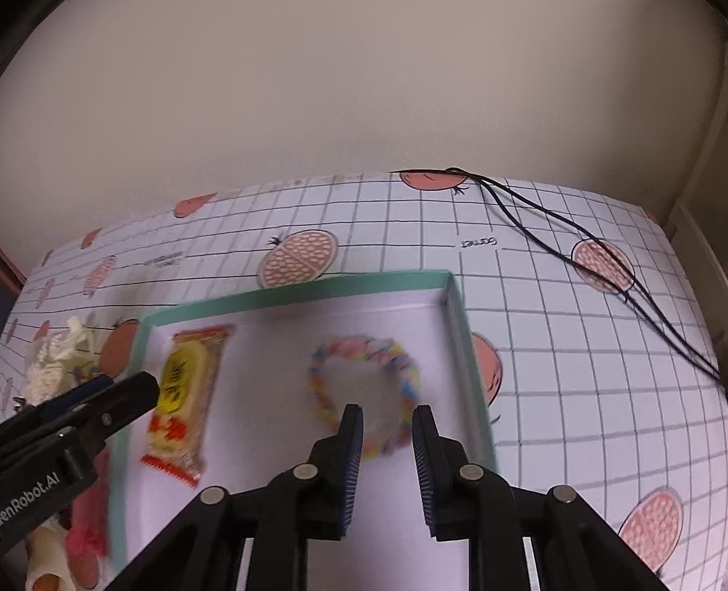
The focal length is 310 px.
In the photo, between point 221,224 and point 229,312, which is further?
point 221,224

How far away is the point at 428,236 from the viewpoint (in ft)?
0.791

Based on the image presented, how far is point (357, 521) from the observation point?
0.127 m

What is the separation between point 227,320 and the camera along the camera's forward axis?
0.202 meters

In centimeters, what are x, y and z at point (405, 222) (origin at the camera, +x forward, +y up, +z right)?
(25.5, 6.3, 3.4)

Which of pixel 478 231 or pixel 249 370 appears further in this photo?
pixel 478 231

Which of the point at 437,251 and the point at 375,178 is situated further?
the point at 375,178

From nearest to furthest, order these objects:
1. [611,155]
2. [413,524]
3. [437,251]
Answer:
[413,524] < [437,251] < [611,155]

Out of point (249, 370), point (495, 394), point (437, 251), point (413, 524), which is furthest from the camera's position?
point (437, 251)

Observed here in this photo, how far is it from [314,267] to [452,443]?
0.179 metres

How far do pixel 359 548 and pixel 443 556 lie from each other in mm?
44

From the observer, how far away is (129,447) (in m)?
0.149

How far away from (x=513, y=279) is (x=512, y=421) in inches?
4.07

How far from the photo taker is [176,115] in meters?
0.294

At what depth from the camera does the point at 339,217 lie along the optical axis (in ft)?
0.886

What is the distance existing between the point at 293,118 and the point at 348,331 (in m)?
0.261

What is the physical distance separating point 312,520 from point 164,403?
14.6 cm

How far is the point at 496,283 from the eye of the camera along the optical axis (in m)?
0.205

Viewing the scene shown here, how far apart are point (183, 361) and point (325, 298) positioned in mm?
102

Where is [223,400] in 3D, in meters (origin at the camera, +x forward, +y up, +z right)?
(0.178, -0.065, -0.093)

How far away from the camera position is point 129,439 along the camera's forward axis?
0.151 metres

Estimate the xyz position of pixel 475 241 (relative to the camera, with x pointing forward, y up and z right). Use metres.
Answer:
(0.232, 0.045, 0.087)

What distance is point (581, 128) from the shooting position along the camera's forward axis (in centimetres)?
24.8
